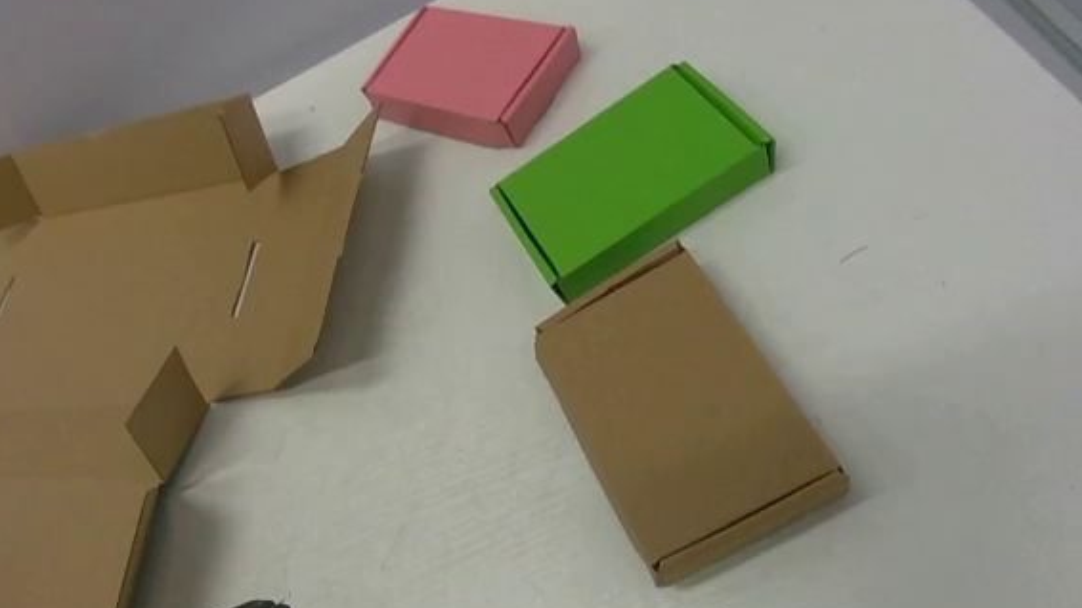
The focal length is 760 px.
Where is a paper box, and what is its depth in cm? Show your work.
Location: (469, 77)
Edge pixels: (461, 138), (480, 15)
Size in the image = sqrt((480 - 461)^2 + (138 - 15)^2) = 124 px
Real size ≈ 7.5 cm
Distance from the camera = focal length * real size / size in the image = 760 * 7.5 / 124 = 46.0 cm
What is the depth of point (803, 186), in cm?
34.6
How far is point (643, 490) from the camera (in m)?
0.293
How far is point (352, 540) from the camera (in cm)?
36.0
